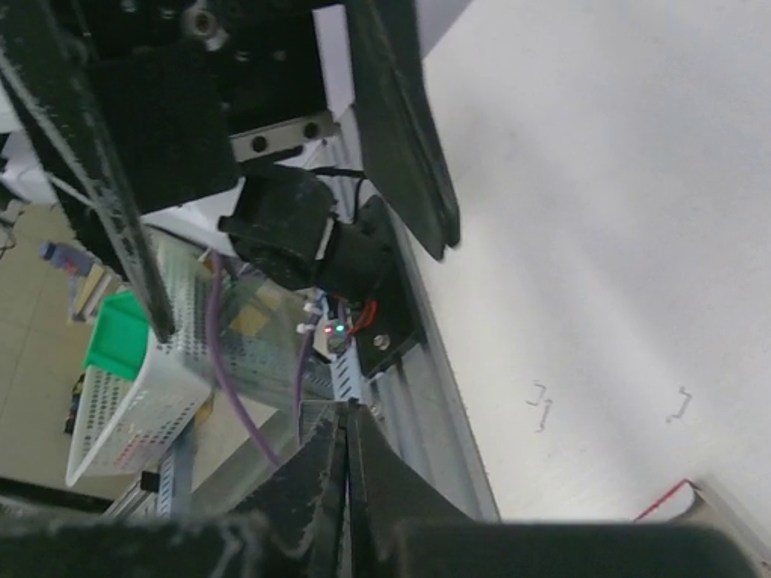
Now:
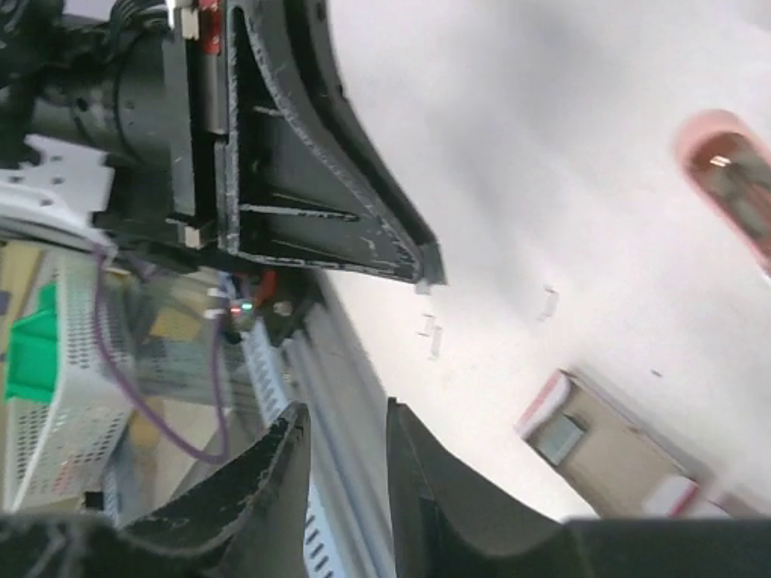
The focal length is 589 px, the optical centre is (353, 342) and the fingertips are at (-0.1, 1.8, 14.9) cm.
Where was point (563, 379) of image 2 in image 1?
[686, 488]
